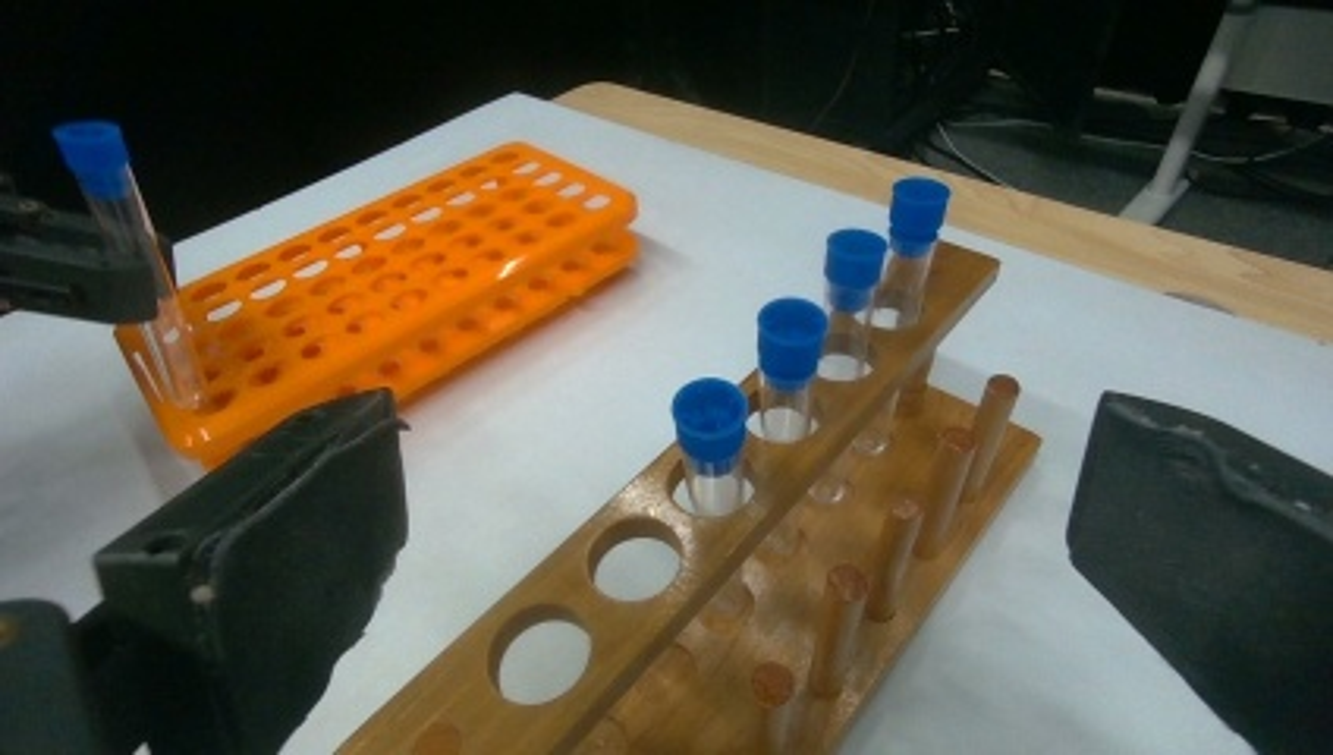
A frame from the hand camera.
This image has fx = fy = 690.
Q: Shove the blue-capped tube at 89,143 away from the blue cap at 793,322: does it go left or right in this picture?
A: Left.
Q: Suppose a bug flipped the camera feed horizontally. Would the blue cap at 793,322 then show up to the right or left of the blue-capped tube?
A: Left.
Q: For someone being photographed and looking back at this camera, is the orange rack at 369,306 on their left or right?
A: Right.
